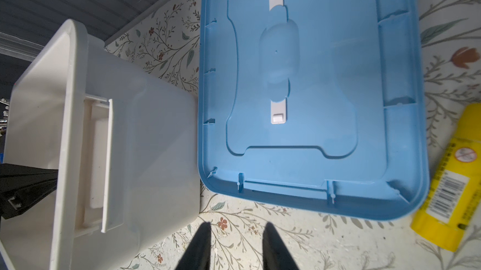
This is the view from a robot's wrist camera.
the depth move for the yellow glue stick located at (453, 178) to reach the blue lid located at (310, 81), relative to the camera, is farther
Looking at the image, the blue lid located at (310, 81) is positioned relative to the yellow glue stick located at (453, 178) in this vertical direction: up.
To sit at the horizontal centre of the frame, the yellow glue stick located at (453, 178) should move left.
